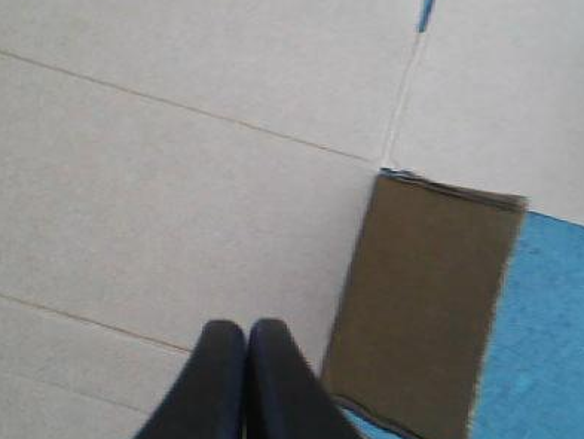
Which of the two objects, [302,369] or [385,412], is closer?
[302,369]

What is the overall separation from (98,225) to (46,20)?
94 mm

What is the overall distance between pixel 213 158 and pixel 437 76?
10.5 centimetres

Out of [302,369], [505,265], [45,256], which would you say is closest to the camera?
[302,369]

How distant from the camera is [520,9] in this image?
1.078 ft

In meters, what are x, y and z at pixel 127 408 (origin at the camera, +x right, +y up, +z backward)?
(-0.071, -0.081, -0.318)

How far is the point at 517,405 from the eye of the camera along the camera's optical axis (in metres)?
0.328

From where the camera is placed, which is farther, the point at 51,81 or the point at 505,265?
the point at 51,81

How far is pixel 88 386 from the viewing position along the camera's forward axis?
317 millimetres

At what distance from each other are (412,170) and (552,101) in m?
0.067

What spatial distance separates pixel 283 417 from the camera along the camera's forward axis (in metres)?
0.089

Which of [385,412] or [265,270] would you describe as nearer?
[385,412]

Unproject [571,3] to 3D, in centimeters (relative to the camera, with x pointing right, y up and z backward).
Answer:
(12.2, 9.5, -33.0)

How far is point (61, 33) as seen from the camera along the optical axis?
31.7 centimetres

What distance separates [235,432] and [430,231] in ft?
0.664

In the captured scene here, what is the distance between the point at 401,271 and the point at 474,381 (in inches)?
2.29

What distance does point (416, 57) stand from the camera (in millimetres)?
326

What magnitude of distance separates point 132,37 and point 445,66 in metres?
0.138

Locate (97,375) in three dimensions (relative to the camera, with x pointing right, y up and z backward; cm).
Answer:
(-8.4, -6.8, -31.7)

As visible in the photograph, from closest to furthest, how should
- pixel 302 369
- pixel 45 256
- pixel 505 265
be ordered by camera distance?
1. pixel 302 369
2. pixel 505 265
3. pixel 45 256

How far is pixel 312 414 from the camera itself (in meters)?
0.090

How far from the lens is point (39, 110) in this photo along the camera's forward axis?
0.316 meters

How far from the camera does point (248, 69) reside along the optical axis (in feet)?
1.056
